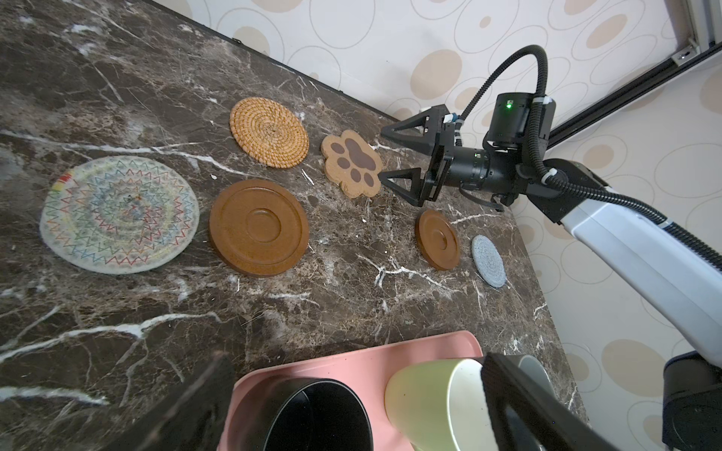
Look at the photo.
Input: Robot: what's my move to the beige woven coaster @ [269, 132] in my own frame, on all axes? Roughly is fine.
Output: Move the gripper 0.12m left, 0.04m up and 0.30m forward.
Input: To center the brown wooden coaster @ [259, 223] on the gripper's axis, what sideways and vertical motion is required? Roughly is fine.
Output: To center the brown wooden coaster @ [259, 223] on the tool axis, the gripper moves 0.11m left and 0.04m down.
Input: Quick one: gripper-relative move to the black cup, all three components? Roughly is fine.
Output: 0.06m left, 0.17m down and 0.08m forward to reach the black cup.
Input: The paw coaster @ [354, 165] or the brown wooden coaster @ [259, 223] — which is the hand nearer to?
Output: The answer is the brown wooden coaster.
